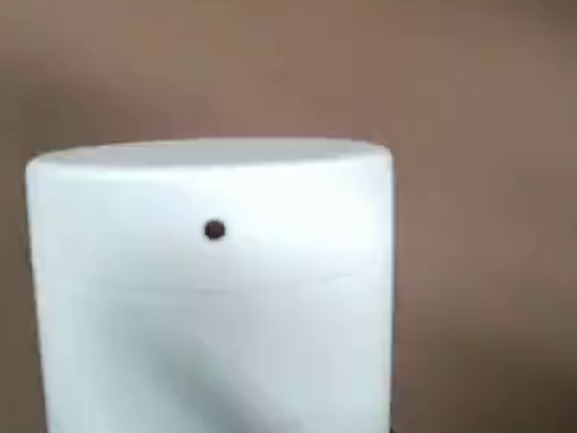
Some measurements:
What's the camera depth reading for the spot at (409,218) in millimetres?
327 millimeters.
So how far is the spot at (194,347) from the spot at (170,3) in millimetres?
278 millimeters.
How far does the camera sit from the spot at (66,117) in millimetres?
302 millimeters.
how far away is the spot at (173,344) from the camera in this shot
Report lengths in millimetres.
81 millimeters.
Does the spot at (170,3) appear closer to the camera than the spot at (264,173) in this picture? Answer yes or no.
No.
